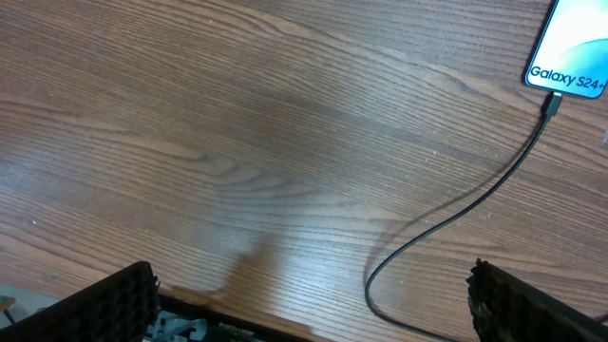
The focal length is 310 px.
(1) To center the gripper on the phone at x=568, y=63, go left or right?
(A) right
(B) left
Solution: A
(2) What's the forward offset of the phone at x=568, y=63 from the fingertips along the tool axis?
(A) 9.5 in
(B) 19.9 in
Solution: A
